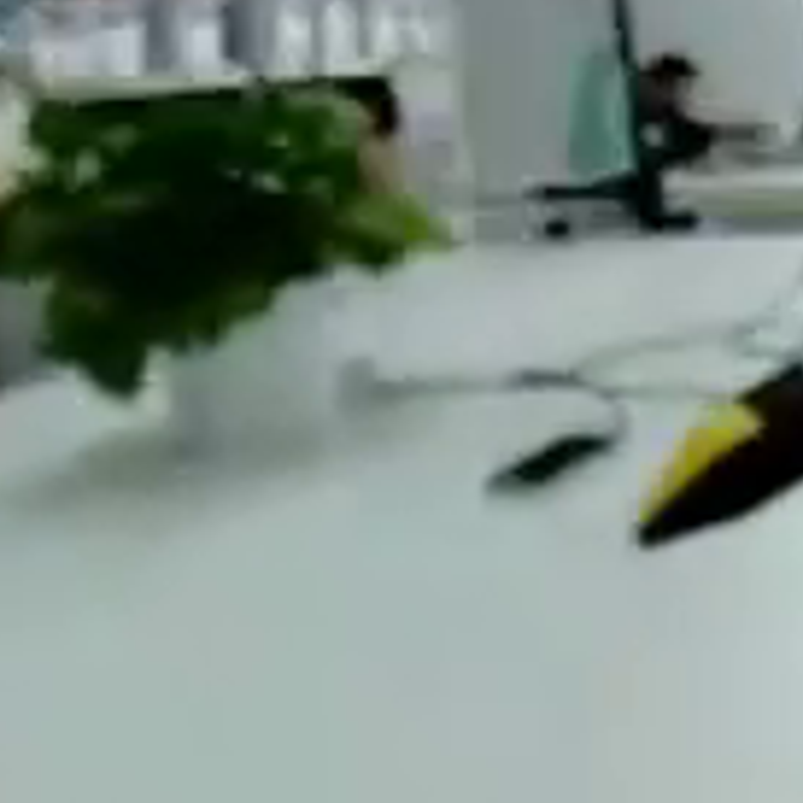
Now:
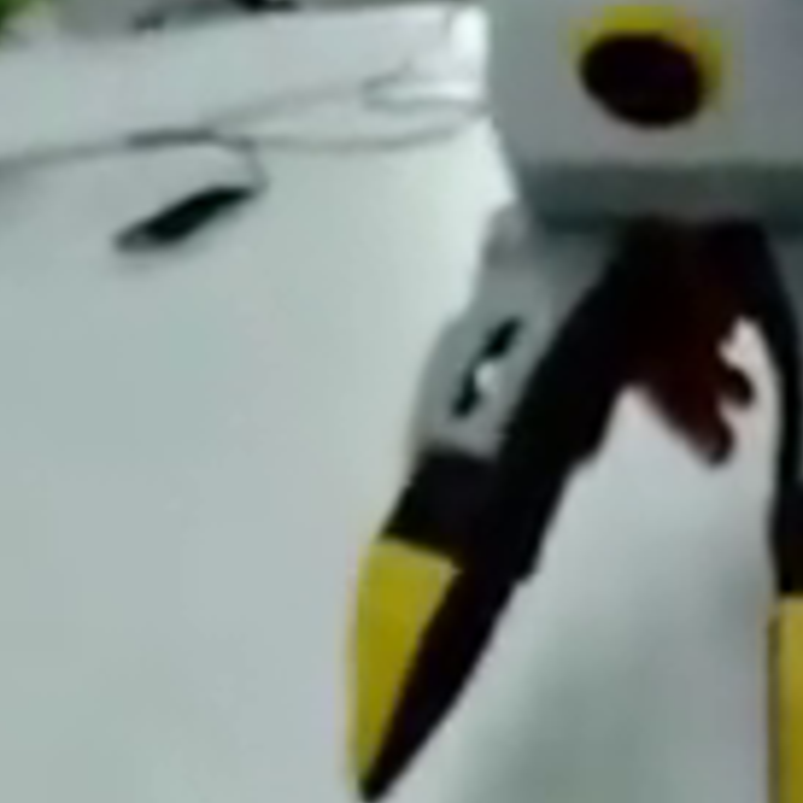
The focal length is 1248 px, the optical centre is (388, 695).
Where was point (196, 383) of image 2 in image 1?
[536, 617]
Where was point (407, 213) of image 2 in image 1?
hidden
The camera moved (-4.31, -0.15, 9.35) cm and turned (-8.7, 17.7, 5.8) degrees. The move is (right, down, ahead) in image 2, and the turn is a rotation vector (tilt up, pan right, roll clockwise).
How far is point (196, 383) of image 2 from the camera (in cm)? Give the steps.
Match in image 1: (536, 617)
Lens distortion: too large to triangulate
Depth ≈ 47.5 cm
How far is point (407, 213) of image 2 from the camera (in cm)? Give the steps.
Match in image 1: hidden, so can't triangulate
Depth ≈ 65.9 cm
